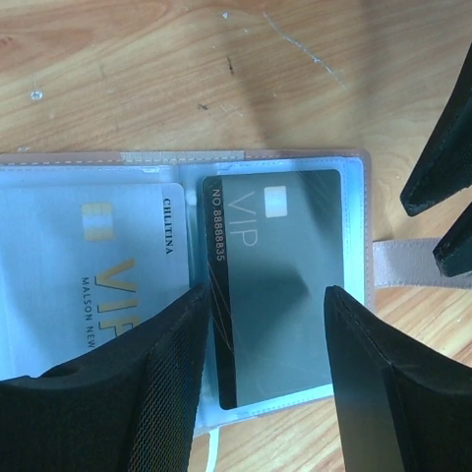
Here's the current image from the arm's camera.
Question: Splitting the image with a vertical line between the pale VIP card located at 77,258 and the dark VIP card located at 271,211, is the pale VIP card located at 77,258 in the right or left part?
Answer: left

Question: To move the pale VIP card located at 77,258 farther from the middle of the picture, which way would it have to go, left or right?
Answer: left

